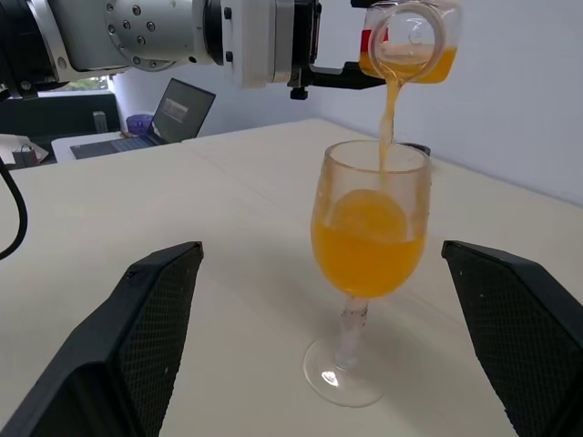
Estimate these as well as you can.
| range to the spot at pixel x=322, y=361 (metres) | 0.276 |
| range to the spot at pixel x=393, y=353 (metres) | 0.287 |
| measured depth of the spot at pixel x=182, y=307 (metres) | 0.086 |
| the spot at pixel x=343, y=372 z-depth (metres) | 0.268 |
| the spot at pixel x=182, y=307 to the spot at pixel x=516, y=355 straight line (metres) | 0.073 |
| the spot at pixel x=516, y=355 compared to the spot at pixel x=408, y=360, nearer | spot at pixel x=516, y=355 |
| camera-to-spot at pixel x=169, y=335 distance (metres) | 0.076 |
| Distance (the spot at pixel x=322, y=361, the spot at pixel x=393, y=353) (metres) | 0.059 |
